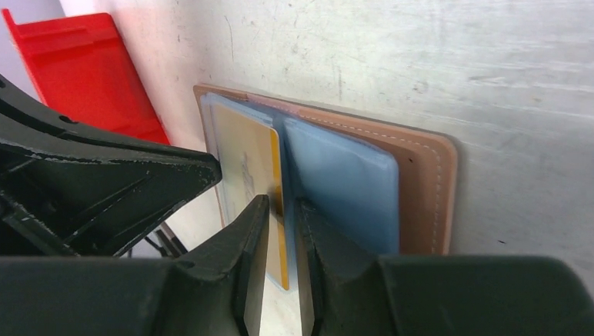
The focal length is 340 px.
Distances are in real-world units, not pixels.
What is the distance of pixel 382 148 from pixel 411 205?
0.063 feet

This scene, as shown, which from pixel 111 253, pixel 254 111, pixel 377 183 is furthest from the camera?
pixel 111 253

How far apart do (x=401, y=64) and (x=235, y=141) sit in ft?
0.324

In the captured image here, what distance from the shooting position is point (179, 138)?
27.7 centimetres

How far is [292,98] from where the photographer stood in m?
0.130

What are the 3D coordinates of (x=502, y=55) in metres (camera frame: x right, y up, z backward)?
(0.042, 0.023, -0.068)

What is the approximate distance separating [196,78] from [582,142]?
0.183 meters

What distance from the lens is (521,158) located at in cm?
7.4

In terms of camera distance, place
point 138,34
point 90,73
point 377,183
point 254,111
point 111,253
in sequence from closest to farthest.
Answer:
point 377,183
point 254,111
point 111,253
point 138,34
point 90,73

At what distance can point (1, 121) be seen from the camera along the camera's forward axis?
135 millimetres

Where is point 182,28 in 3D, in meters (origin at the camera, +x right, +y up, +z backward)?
(-0.065, 0.080, -0.186)

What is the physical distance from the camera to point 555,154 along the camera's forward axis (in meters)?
0.068

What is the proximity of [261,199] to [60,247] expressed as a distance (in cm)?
10.1

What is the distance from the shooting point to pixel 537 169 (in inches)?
2.84

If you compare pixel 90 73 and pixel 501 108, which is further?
pixel 90 73

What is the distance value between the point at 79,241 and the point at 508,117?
0.605ft

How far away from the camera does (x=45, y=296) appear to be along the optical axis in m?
0.030

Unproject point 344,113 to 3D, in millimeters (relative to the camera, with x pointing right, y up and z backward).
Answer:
(16, 18, -111)

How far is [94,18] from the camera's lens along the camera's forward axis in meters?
0.290

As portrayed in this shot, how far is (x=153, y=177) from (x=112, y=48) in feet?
0.629

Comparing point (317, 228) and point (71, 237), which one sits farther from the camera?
point (71, 237)

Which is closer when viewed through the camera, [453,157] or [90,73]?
[453,157]

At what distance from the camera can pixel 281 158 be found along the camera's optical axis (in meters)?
0.140
